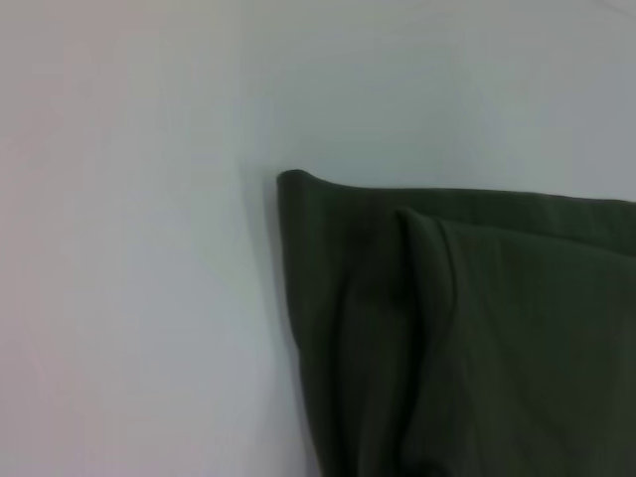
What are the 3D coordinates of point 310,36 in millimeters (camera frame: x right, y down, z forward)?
(0, -88, 260)

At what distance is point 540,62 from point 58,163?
262 mm

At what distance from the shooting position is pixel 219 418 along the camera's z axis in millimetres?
187

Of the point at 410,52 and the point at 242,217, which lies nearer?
the point at 242,217

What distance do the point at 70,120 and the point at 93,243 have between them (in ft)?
0.141

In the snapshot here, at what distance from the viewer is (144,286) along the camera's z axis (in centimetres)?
19.0

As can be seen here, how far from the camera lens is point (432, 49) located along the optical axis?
297 millimetres

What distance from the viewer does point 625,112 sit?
359 millimetres

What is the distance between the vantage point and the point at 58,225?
185 millimetres

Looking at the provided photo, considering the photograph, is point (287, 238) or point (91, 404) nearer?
point (91, 404)

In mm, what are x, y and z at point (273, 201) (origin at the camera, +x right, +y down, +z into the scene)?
(-14, -15, 224)

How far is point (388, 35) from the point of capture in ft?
0.932

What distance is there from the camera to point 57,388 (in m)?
0.169

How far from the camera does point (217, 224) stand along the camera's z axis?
210mm

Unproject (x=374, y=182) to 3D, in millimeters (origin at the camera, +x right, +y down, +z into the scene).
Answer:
(26, -25, 250)

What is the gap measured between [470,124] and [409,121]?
0.038m

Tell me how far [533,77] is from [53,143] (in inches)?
9.84

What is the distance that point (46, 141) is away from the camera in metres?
0.192

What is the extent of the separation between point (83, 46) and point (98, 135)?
3.4cm

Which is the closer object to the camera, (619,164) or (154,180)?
(154,180)

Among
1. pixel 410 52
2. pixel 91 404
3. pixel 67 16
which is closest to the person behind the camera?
pixel 91 404

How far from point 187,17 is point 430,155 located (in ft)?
0.383

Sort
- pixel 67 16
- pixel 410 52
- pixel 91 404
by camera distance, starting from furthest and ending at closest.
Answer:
1. pixel 410 52
2. pixel 67 16
3. pixel 91 404
